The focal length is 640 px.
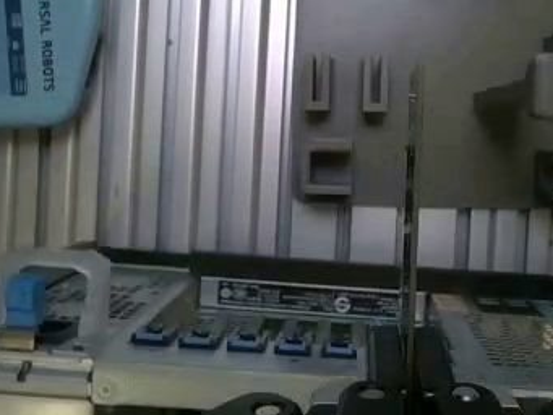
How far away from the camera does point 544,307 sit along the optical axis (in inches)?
14.96

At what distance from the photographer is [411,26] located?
1.299ft

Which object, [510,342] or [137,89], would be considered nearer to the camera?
[510,342]

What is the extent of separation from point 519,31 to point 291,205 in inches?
7.34

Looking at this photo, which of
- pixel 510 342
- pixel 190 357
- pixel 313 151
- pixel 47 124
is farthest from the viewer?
pixel 47 124

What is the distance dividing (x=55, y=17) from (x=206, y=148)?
0.119 meters

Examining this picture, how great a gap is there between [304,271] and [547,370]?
0.577 feet

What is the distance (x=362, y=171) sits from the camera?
1.349 ft

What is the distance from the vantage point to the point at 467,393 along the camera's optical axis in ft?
0.363

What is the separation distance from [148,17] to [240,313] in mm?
199

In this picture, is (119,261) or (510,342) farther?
(119,261)

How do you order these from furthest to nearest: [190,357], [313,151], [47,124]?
[47,124] → [313,151] → [190,357]

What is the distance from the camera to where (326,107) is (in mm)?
386

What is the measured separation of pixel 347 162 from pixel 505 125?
0.345 feet

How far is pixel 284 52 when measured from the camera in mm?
413

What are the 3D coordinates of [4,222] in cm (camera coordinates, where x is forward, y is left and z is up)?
(43.9, 17.5, -0.9)

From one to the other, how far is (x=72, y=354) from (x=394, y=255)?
0.219m

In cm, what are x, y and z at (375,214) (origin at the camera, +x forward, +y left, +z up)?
(41.9, -6.5, -0.5)

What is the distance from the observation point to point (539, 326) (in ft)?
1.105

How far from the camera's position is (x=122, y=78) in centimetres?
42.3

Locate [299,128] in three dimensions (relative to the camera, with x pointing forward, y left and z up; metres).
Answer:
(0.409, -0.015, 0.051)

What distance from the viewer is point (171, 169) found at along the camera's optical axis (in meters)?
0.427

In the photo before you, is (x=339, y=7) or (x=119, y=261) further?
(x=119, y=261)
